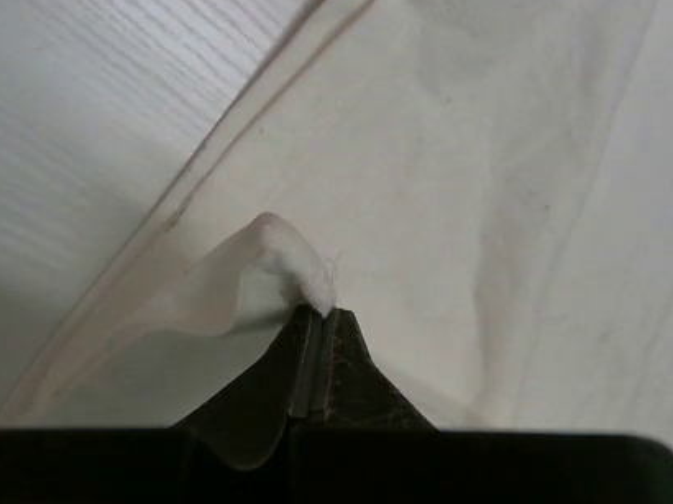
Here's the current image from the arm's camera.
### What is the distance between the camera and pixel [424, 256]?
0.224m

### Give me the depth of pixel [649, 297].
0.291m

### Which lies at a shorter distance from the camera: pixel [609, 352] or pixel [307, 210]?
pixel [307, 210]

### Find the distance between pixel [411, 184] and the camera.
0.215m

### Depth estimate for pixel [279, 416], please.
0.085m

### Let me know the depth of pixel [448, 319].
0.236m

